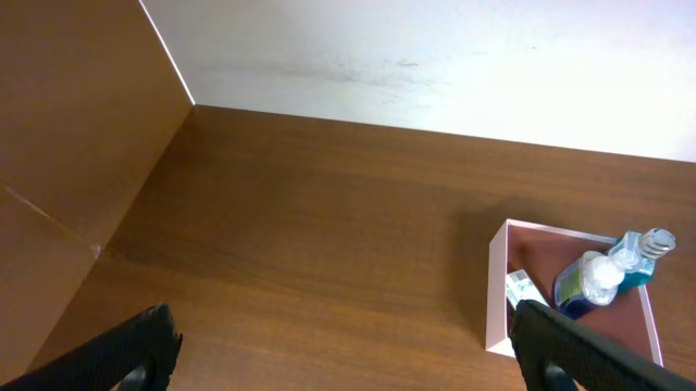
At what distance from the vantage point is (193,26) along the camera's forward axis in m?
0.70

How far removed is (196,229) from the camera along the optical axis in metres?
0.69

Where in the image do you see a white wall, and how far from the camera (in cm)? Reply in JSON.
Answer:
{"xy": [435, 54], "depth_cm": 64.6}

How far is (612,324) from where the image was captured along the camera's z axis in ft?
1.75

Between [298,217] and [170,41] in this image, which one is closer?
[298,217]

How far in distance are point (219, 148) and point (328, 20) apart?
375 mm

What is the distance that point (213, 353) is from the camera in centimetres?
56.0

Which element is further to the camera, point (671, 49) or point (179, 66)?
point (179, 66)

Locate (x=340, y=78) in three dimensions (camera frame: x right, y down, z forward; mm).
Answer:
(-19, -247, 737)

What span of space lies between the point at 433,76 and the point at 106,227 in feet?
2.28

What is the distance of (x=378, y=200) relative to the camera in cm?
71.0

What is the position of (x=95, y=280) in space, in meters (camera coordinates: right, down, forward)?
(-0.463, 0.153, 0.636)

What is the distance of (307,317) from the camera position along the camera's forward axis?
23.06 inches

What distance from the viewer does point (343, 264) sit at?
25.06 inches

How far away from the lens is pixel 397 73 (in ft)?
2.29

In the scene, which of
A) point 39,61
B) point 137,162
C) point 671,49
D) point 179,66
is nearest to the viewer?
point 39,61

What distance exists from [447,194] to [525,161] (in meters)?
0.20

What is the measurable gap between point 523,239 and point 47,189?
0.78 m
